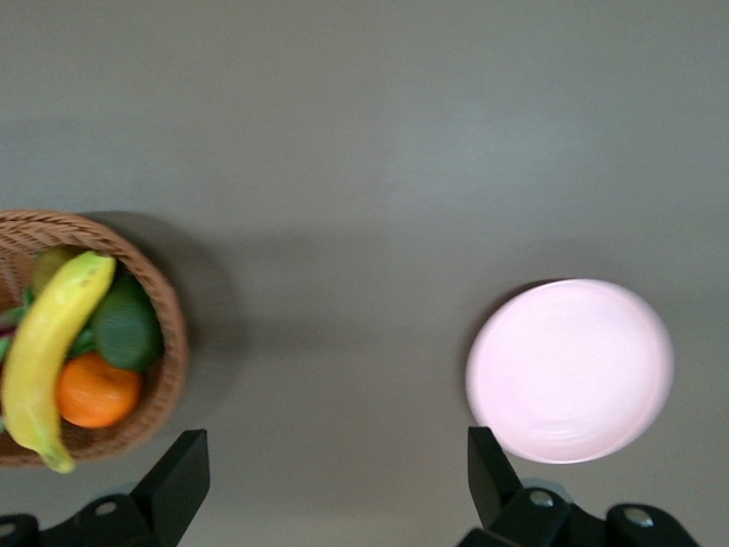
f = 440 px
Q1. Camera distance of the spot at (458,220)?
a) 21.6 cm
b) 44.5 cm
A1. b

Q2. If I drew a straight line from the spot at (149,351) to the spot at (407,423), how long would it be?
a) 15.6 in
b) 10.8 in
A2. b

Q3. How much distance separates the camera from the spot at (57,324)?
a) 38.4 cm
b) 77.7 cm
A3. a

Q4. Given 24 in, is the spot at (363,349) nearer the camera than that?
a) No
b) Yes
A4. b

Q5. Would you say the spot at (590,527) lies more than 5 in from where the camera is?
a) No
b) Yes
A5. a

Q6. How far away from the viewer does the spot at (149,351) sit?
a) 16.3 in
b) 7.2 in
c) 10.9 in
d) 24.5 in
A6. a

